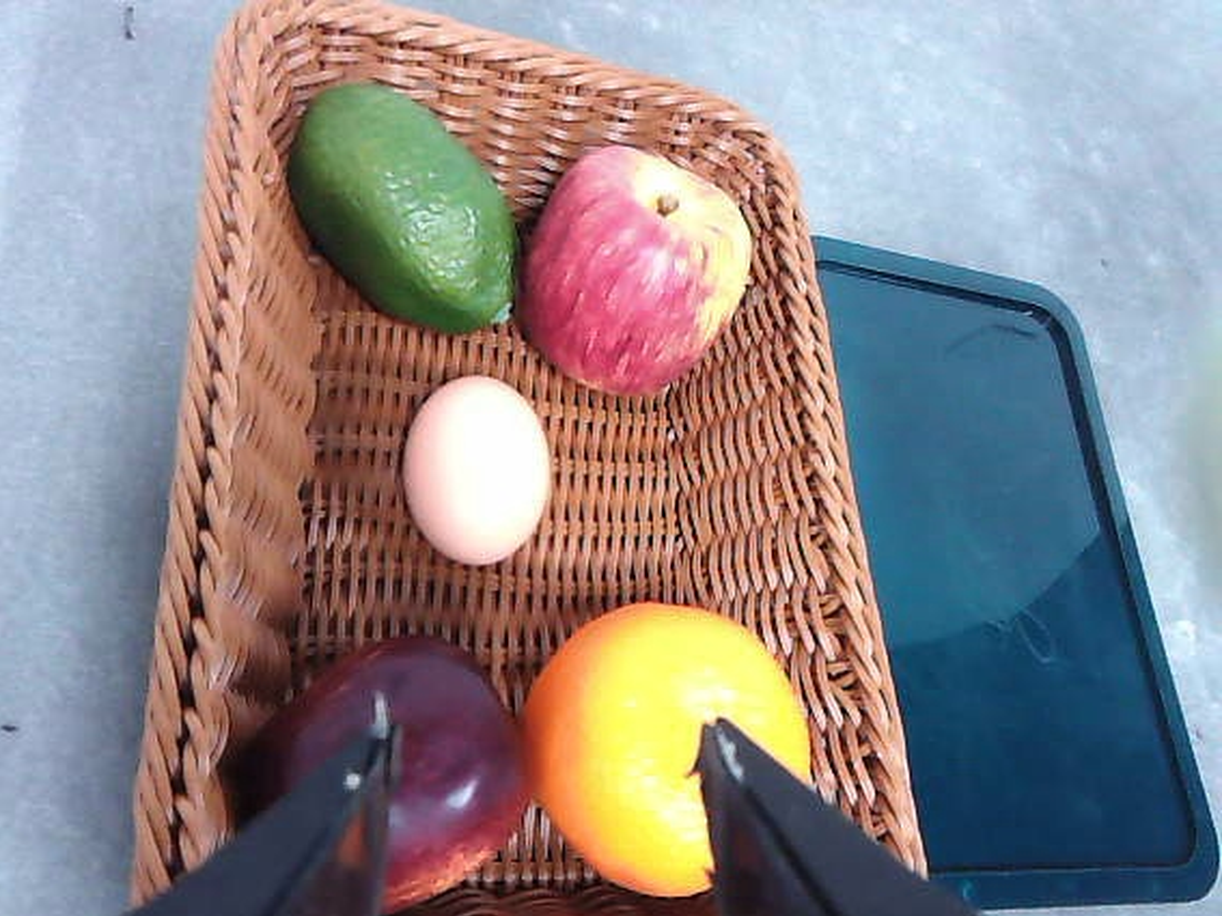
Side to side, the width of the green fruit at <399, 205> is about 6 centimeters.
